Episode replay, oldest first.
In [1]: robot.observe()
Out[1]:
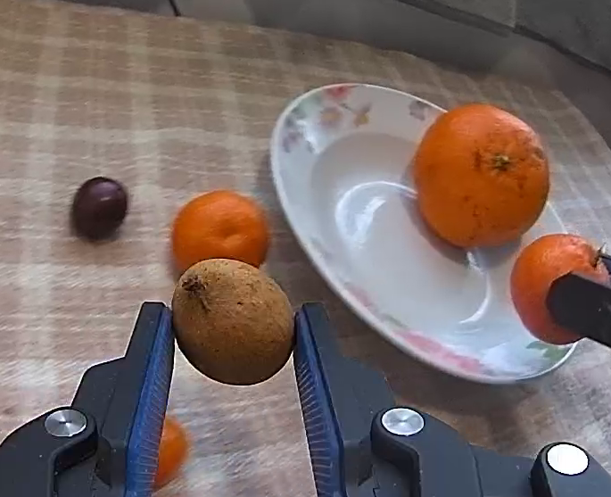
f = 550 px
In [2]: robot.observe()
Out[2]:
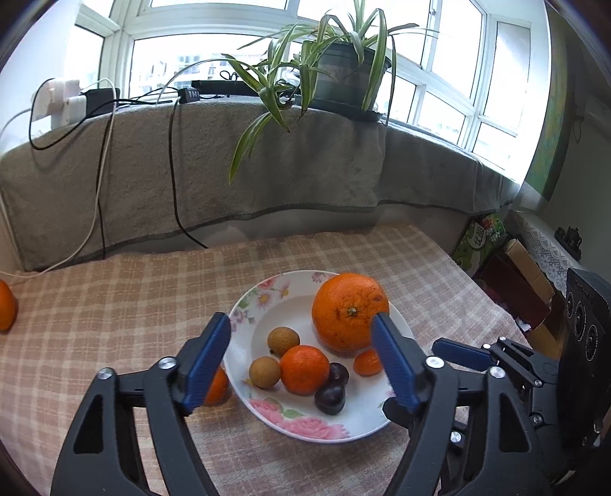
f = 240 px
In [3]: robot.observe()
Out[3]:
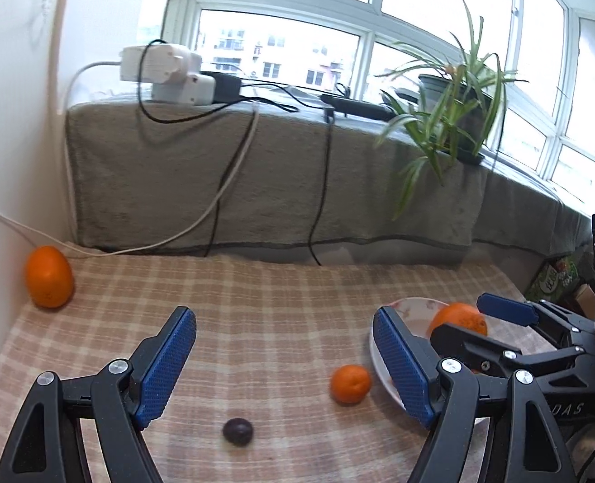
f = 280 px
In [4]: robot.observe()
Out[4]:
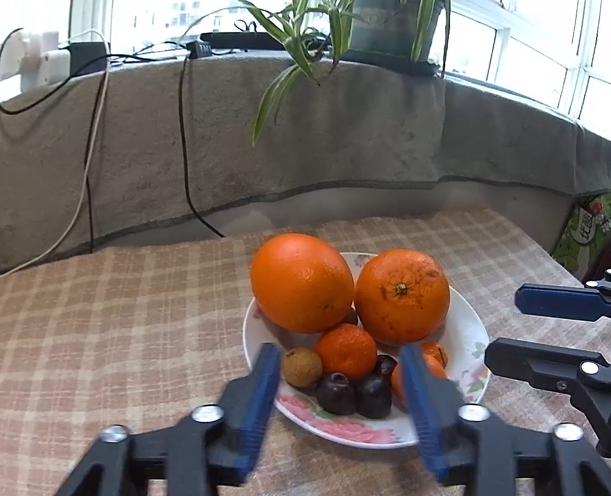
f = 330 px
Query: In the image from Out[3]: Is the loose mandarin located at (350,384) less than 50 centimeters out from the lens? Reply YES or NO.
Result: YES
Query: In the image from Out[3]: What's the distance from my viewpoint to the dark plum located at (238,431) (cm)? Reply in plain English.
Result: Along the camera's viewing axis, the dark plum located at (238,431) is 17.5 centimeters out.
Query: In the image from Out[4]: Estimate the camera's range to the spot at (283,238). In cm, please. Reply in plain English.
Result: Relative to the camera, the spot at (283,238) sits at a depth of 21.9 centimeters.
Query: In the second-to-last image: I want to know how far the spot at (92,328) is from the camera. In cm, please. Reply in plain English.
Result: Along the camera's viewing axis, the spot at (92,328) is 22.4 centimeters out.
